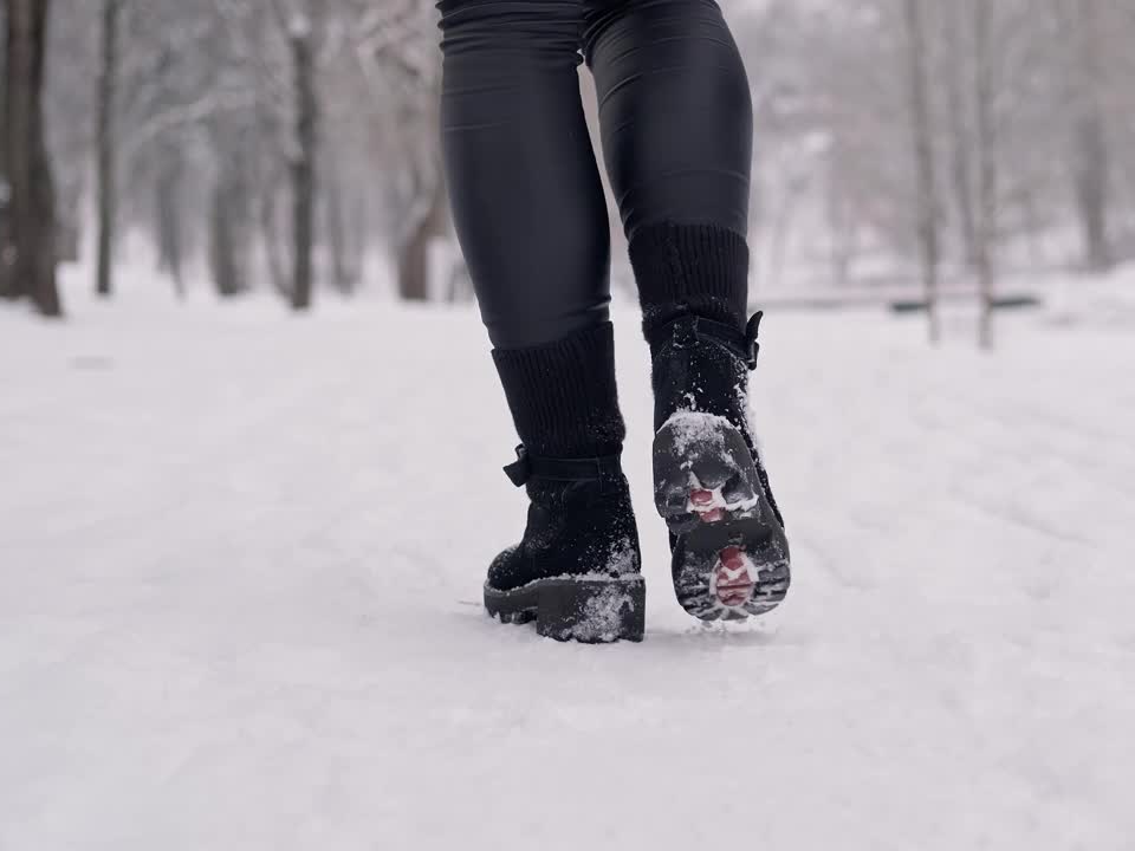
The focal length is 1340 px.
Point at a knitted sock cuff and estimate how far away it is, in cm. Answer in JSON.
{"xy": [565, 394], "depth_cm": 112.7}
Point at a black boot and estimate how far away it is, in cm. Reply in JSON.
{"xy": [709, 423], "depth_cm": 105.2}
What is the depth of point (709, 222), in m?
1.13
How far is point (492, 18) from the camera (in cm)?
111.7
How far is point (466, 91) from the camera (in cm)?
112.6
